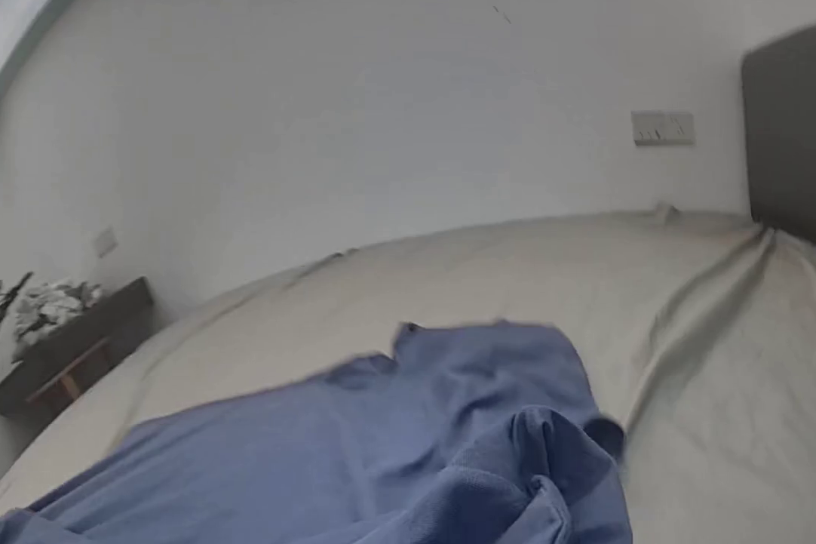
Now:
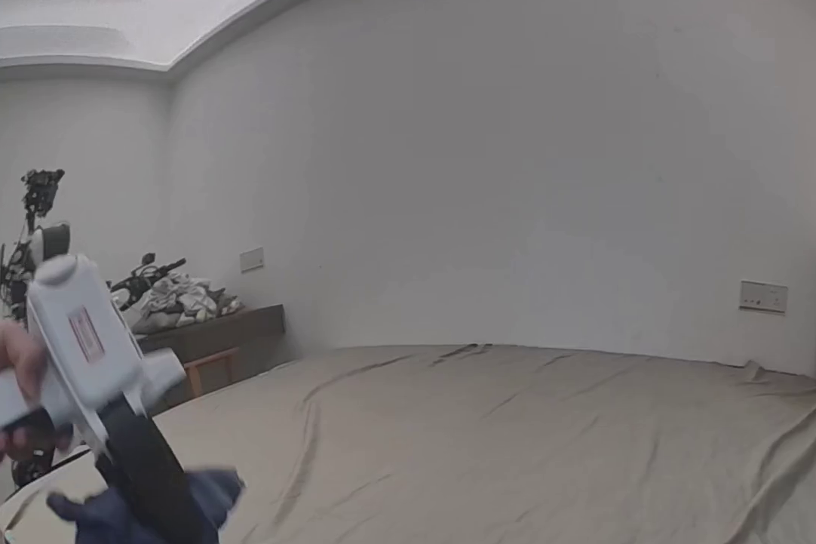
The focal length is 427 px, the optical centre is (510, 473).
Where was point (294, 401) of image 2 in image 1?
[135, 384]
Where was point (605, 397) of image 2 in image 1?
[458, 276]
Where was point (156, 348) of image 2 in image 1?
[27, 371]
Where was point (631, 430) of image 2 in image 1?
[470, 311]
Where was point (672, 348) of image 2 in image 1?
[563, 205]
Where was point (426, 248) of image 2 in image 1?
[263, 167]
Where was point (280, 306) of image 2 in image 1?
[141, 279]
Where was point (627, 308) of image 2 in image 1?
[499, 170]
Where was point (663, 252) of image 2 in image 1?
[529, 98]
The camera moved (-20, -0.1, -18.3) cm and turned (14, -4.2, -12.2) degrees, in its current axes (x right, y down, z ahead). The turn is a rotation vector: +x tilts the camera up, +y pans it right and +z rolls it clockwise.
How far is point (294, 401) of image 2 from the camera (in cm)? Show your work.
Match in image 1: (135, 384)
Lens distortion: too large to triangulate
Depth by eye ≈ 100.9 cm
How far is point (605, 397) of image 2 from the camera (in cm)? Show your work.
Match in image 1: (458, 276)
Lens distortion: too large to triangulate
Depth by eye ≈ 95.6 cm
